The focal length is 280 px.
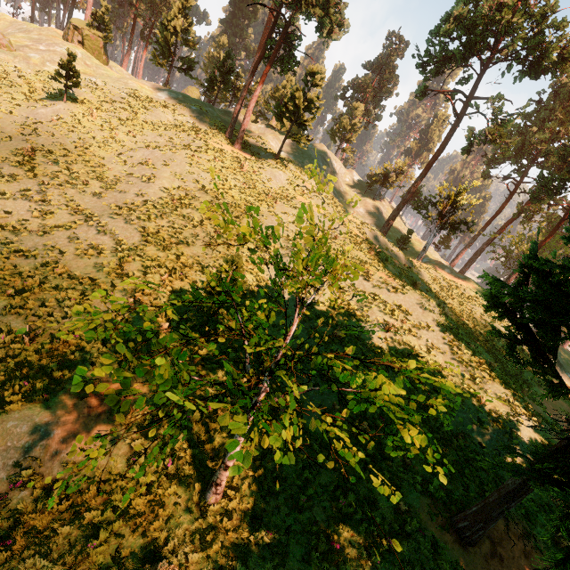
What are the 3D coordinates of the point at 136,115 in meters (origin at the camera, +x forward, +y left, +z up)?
(26.23, 13.65, 15.62)

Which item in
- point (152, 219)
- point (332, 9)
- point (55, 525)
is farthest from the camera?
point (332, 9)

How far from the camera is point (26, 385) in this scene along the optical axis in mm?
7535

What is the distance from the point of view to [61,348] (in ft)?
29.3

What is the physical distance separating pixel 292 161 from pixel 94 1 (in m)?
90.5

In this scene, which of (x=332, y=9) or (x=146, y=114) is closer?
(x=332, y=9)

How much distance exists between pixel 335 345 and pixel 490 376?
783cm

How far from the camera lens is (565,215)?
101ft

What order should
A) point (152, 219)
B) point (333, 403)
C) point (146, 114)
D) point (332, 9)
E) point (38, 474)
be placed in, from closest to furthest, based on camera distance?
1. point (38, 474)
2. point (333, 403)
3. point (152, 219)
4. point (332, 9)
5. point (146, 114)

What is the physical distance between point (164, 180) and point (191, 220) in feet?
14.0

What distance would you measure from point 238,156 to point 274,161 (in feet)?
12.1

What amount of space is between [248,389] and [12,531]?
544 centimetres

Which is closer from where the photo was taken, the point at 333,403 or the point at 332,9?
the point at 333,403

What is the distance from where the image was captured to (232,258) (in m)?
9.87

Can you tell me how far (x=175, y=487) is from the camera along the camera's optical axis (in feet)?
23.1

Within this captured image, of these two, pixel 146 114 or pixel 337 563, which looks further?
pixel 146 114

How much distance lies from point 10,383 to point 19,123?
22.8m

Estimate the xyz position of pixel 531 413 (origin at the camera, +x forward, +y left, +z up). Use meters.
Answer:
(12.91, -11.15, -5.83)

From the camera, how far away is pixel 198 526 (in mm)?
6570

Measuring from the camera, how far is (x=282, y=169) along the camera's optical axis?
26.9 meters

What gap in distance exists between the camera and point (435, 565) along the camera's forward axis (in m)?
7.09

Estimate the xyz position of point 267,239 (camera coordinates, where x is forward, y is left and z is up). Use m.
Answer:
(5.62, 0.34, 0.90)

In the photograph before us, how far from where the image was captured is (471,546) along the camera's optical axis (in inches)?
310
